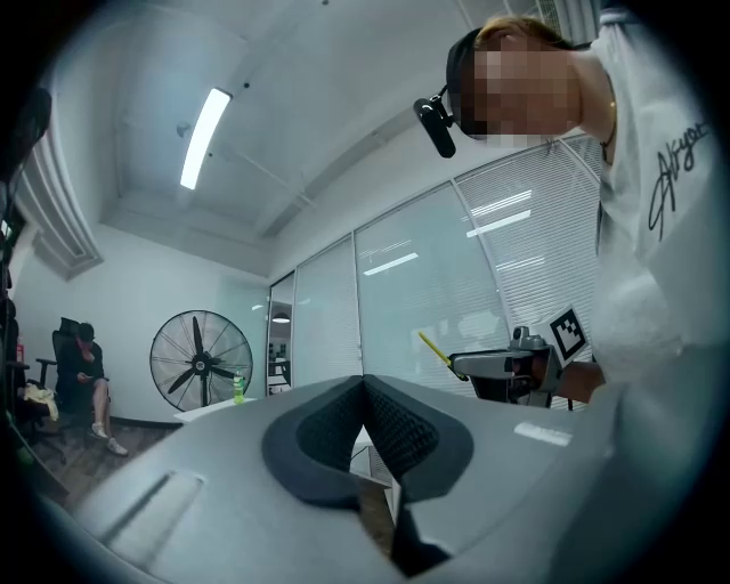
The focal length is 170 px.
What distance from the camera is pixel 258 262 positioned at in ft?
9.71

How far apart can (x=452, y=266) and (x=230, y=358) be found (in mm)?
1809

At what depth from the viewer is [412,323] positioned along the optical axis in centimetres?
125.1

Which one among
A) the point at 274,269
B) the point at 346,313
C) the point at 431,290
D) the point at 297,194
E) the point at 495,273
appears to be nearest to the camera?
the point at 495,273

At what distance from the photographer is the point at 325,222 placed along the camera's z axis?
90.08 inches

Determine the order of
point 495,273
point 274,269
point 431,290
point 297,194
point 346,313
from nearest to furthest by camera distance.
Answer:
point 495,273, point 431,290, point 346,313, point 297,194, point 274,269

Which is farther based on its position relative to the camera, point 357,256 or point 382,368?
point 357,256

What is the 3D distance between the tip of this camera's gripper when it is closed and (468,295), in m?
1.17

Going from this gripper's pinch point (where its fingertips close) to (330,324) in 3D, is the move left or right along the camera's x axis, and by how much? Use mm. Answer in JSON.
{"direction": "left", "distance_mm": 378}

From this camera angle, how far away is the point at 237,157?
1.65 m

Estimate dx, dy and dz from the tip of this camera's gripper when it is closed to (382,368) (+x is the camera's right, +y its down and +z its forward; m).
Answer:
(0.128, 0.567, 1.186)

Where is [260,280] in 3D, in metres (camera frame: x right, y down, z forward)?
(-1.936, -0.207, 2.890)

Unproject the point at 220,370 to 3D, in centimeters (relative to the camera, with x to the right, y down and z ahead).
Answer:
(-108.4, 59.3, 99.8)

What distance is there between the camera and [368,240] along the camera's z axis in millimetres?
1718

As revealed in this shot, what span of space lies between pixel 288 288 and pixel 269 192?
5.295ft

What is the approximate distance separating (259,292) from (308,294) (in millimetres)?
1355

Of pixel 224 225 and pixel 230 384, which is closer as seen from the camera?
pixel 230 384

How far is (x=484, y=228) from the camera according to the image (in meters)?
1.06

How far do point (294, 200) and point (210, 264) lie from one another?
1726 millimetres

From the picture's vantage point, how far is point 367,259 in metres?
1.66

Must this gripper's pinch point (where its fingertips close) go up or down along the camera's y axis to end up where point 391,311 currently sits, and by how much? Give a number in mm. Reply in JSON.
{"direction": "down", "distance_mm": 115}

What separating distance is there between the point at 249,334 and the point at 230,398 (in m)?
1.66

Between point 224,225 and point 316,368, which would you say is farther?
point 224,225

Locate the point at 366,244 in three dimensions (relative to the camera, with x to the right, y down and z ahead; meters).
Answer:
(0.012, -0.477, 1.721)

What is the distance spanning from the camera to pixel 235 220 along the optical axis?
2719 millimetres

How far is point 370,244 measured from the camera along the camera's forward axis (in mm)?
1692

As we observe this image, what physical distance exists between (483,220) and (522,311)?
0.70 metres
